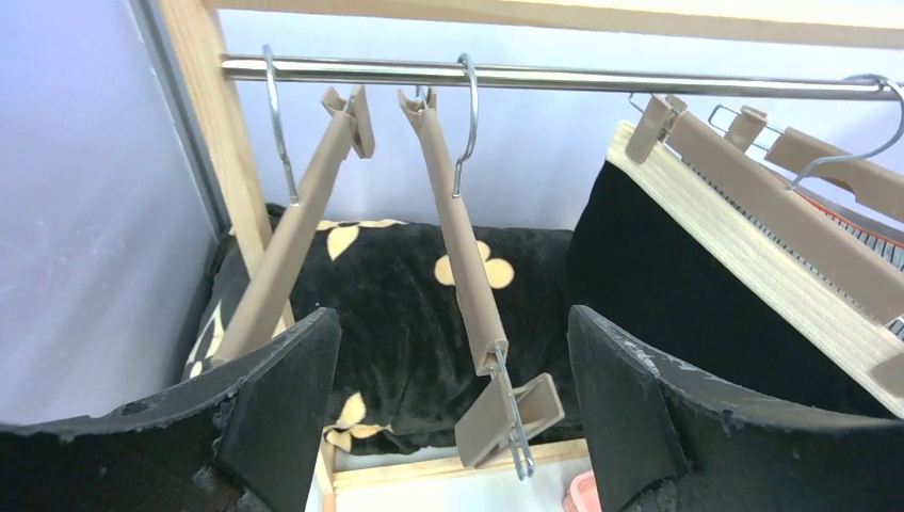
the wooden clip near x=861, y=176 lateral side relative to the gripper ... Right.
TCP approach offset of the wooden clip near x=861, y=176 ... 17.8 cm.
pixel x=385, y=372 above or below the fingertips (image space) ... Below.
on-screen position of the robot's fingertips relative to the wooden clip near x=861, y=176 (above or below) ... Below.
